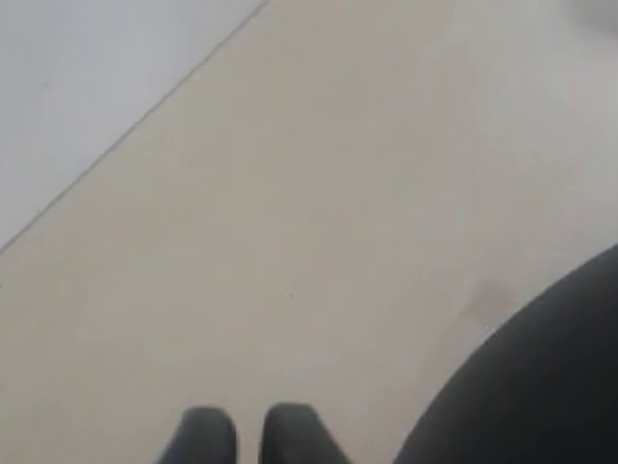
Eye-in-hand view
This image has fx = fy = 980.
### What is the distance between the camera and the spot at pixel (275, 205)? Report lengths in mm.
592 millimeters

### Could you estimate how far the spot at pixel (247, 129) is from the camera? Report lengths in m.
0.626 meters

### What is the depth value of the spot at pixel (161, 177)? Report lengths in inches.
23.6 inches

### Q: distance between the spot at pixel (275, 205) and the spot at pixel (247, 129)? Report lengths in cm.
6.3 centimeters

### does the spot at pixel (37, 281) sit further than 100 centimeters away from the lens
nope

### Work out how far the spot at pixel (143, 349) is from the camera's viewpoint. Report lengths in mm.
530 millimeters

